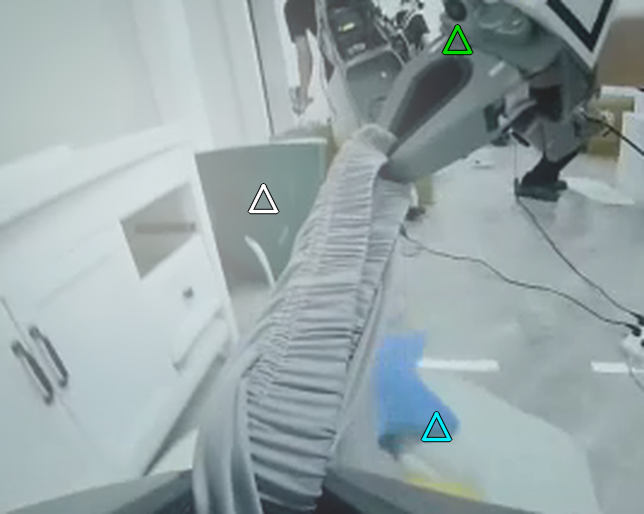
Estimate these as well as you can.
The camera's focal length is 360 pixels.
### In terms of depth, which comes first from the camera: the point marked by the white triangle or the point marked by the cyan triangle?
The point marked by the cyan triangle.

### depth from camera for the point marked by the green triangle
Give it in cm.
About 23.3 centimeters.

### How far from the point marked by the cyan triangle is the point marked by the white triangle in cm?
About 110.3 centimeters.

